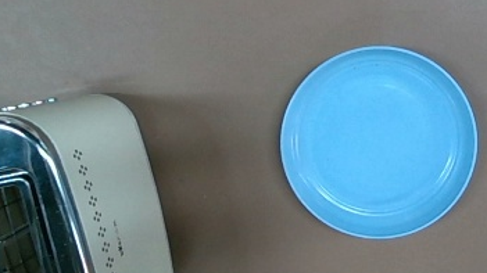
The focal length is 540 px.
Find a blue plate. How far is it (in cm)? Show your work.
Location: (378, 129)
Edge pixels: (280, 142), (476, 142)
Size in the image = 476 - 280 = 196 px
True size: about 19.8 cm
Depth = focal length * true size / size in the image = 540 * 19.8 / 196 = 54.6 cm
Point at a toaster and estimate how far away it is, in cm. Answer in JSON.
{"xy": [47, 178], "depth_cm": 39.5}
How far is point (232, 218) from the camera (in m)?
0.581
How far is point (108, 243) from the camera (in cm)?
44.2
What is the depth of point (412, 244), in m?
0.578
